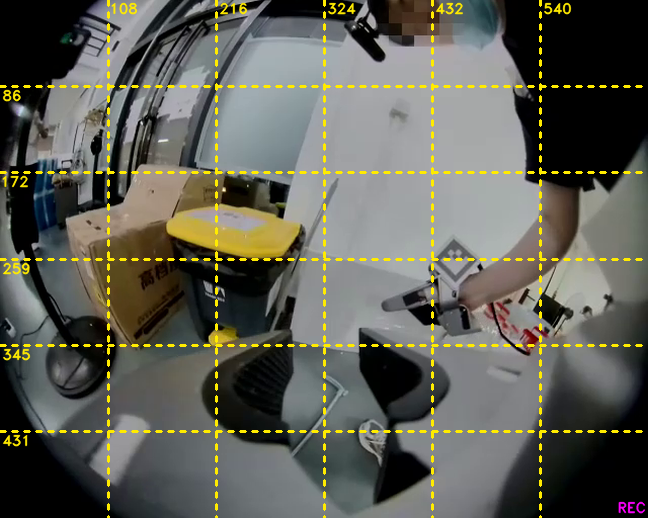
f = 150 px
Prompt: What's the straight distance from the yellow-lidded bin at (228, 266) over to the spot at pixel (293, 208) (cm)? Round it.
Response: roughly 40 cm

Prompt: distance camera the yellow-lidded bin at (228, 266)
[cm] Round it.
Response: roughly 34 cm

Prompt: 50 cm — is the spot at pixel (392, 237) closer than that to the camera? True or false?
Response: false

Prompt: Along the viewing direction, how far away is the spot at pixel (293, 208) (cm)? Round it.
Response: roughly 65 cm

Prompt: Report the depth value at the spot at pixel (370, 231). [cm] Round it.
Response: roughly 70 cm

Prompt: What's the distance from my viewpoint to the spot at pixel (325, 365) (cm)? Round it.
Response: roughly 62 cm

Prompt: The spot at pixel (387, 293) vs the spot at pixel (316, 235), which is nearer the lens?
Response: the spot at pixel (387, 293)

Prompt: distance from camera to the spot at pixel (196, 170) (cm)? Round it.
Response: roughly 51 cm

